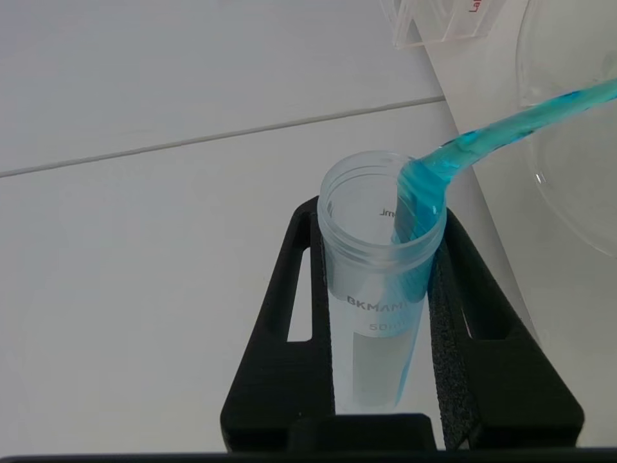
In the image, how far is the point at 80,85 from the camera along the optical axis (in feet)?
1.268

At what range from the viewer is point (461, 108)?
0.360 metres

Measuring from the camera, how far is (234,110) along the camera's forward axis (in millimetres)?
382

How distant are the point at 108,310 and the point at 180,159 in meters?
0.135

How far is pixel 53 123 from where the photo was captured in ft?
1.229

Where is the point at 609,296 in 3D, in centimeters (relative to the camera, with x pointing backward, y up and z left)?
(-25.0, -4.2, -19.4)

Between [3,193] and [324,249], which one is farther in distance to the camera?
[3,193]

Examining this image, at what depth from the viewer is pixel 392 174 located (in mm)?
123

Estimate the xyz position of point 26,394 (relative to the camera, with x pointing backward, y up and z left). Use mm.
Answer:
(-313, -117, 201)

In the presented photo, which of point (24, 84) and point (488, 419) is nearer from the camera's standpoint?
point (488, 419)

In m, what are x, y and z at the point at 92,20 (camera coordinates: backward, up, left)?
(-0.409, 0.201, 0.205)

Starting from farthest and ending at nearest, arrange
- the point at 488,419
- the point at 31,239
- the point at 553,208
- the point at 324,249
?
the point at 31,239, the point at 553,208, the point at 324,249, the point at 488,419

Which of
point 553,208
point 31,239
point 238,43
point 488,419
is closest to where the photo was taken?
point 488,419

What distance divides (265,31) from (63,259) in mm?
274

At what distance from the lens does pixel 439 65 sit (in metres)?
0.372

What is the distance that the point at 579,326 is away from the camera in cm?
28.5

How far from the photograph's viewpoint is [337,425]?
0.062 meters

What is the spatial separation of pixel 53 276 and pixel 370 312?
30.9 centimetres

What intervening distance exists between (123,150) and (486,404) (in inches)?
14.56

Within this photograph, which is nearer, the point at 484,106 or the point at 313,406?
the point at 313,406

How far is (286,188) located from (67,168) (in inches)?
7.23

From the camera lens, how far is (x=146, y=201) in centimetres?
35.5

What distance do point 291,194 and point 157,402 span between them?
0.190m
